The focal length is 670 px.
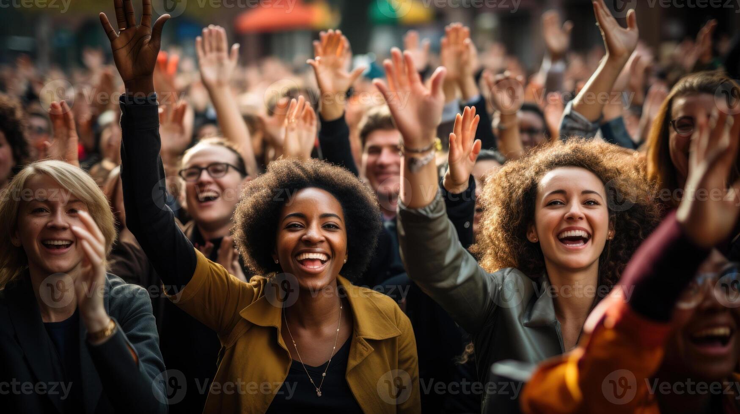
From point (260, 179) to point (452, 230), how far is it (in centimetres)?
115

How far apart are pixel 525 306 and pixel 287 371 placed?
93 cm

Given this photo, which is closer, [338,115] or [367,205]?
[367,205]

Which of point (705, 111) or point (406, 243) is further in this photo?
point (705, 111)

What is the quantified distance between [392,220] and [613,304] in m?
2.37

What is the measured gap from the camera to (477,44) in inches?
972

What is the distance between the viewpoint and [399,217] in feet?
6.95

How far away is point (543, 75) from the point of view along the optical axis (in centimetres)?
664

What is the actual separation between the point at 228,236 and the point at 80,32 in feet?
94.9

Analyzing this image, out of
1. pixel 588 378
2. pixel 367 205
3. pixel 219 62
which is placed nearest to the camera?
pixel 588 378

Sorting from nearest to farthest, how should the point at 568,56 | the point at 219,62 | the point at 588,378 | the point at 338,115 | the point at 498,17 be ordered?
the point at 588,378 → the point at 338,115 → the point at 219,62 → the point at 568,56 → the point at 498,17

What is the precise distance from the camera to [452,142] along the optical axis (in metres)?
2.54

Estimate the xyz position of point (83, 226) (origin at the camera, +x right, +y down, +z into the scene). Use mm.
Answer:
(-1097, 75, 2549)

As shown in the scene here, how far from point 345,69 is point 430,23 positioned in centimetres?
2306

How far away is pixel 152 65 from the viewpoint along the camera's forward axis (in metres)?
2.44

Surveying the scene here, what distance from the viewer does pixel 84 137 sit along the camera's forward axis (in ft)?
17.9

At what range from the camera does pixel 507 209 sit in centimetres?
278

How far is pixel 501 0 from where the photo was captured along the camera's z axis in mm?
22469

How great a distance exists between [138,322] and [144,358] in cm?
16

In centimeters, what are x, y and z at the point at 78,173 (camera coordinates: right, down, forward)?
(-113, -13, 258)

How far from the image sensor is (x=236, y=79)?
597 inches

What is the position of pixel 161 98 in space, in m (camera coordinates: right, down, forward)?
(-1.70, -0.89, 5.43)

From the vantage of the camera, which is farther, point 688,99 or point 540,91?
point 540,91
